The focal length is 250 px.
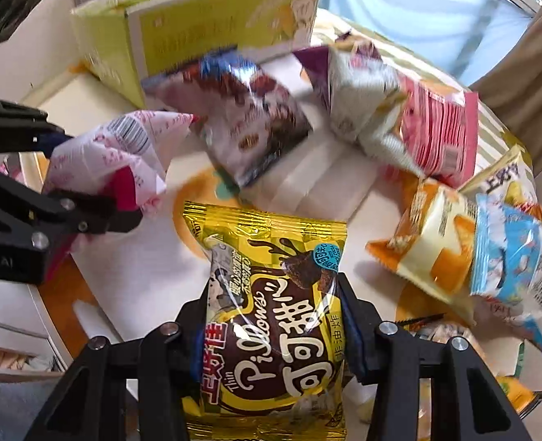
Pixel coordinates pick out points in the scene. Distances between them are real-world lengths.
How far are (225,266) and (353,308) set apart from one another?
1.91 inches

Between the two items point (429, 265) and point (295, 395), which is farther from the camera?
point (429, 265)

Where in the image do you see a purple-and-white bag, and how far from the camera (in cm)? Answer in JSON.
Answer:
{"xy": [358, 99], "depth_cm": 13.2}

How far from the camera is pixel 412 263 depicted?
0.14 metres

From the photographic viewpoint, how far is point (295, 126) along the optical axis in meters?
0.19

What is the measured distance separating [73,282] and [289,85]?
29.5cm

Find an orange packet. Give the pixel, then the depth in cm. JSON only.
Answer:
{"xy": [432, 248], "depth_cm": 13.1}

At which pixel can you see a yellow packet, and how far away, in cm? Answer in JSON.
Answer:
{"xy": [272, 314], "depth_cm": 7.9}

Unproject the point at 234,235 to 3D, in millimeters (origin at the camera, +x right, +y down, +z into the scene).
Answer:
(-14, 6, 101)

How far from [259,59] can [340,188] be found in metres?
0.23

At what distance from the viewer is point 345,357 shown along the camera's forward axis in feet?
0.24

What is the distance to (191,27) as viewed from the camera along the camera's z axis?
173 millimetres

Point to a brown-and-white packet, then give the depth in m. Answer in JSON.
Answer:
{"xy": [247, 120], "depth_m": 0.157}

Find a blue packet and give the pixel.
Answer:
(515, 256)

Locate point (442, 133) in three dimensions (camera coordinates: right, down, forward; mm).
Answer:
(149, -75, 173)

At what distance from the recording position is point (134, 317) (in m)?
0.14

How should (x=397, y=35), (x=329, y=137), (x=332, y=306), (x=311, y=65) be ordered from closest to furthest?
(x=332, y=306) < (x=329, y=137) < (x=311, y=65) < (x=397, y=35)

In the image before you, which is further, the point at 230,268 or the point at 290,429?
the point at 230,268

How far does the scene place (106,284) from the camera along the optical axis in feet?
0.47

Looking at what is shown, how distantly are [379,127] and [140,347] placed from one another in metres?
0.18

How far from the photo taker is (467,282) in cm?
12.1

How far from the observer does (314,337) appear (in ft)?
0.25
